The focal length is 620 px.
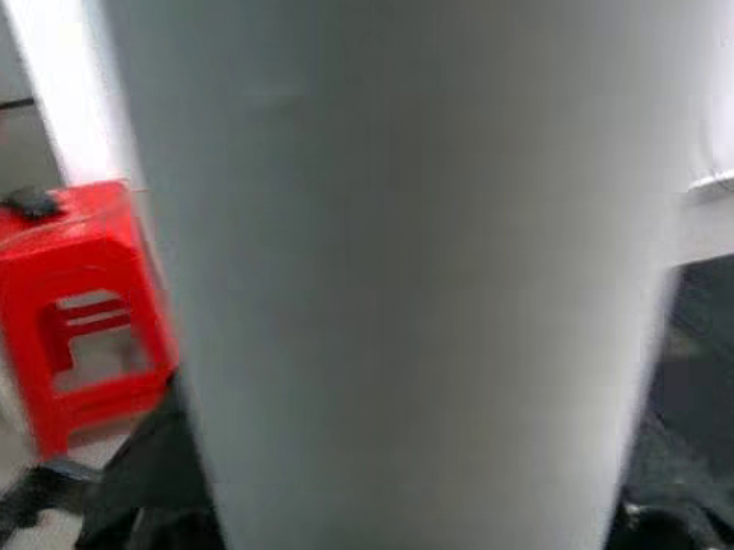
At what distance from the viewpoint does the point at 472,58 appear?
4.2cm

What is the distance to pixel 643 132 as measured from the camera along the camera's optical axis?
47mm

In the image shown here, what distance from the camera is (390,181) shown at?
0.045 metres

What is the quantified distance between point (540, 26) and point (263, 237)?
0.025 metres

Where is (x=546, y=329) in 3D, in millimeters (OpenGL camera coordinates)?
(14, -4, -51)

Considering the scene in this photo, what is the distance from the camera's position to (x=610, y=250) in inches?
2.01

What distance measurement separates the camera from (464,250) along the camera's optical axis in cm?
4.7

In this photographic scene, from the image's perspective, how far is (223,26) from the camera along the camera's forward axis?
1.64 inches

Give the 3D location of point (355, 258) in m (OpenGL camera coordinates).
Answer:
(-0.001, 0.001, -0.048)

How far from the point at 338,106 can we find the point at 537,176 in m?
0.016

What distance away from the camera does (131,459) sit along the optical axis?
6.6cm

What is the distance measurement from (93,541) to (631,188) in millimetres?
59

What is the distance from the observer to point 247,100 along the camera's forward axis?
0.144 feet

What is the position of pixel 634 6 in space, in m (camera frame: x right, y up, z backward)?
(0.017, 0.017, -0.039)

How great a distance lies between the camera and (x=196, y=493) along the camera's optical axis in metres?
0.061

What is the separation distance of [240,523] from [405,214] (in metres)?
0.034
